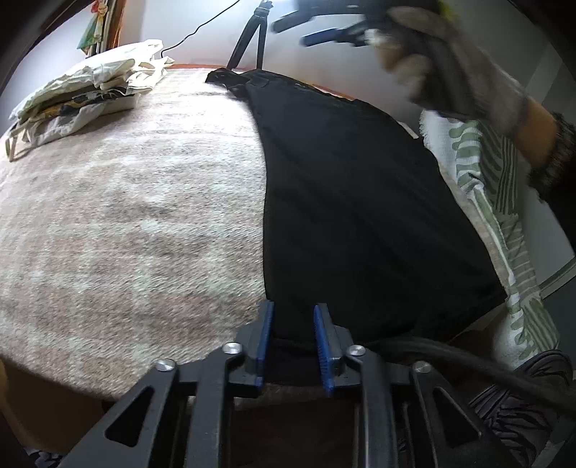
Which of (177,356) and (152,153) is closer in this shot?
(177,356)

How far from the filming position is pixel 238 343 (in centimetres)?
7.9

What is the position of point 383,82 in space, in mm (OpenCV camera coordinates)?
(278, -503, 488)

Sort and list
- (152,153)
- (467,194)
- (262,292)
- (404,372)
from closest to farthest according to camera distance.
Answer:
(404,372) < (262,292) < (152,153) < (467,194)

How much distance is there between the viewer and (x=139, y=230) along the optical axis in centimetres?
12.0

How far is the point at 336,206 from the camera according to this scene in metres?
0.182

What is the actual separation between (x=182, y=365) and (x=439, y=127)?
0.728 metres

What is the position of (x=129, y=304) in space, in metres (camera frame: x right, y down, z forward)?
(-0.090, 0.031, 0.096)

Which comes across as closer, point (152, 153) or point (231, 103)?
point (152, 153)

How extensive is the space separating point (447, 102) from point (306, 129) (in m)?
0.176

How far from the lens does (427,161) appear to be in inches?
13.82

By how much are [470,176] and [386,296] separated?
1.661 feet

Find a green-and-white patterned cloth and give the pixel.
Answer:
[503,202]

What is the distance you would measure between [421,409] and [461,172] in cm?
60.0

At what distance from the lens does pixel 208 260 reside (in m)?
0.128

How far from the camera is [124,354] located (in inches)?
3.22

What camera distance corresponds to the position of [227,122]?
0.219 m

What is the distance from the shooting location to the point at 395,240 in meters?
0.182
